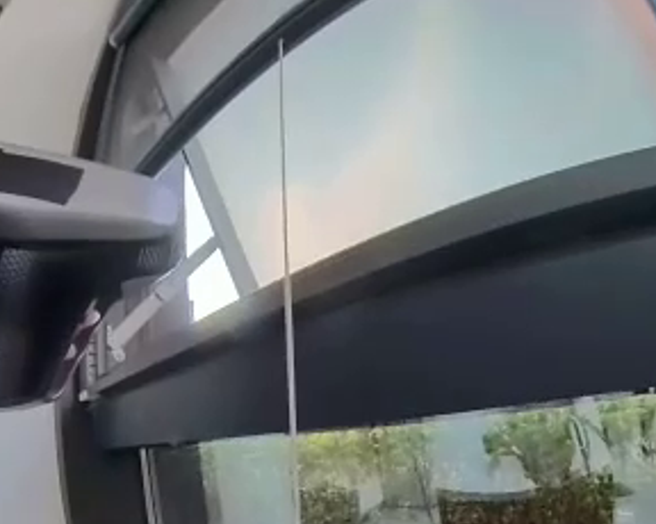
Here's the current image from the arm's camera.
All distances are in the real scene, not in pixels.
* **the point at (447, 274) to the point at (347, 101) dist:** 507 mm
* **the point at (347, 101) distance to camera:** 592 mm
* **depth at the point at (87, 399):** 380 mm
* **estimated 3D distance, the point at (87, 399) to the point at (99, 345):** 79 mm
* **greater camera distance (the point at (447, 274), the point at (228, 144)):** the point at (228, 144)
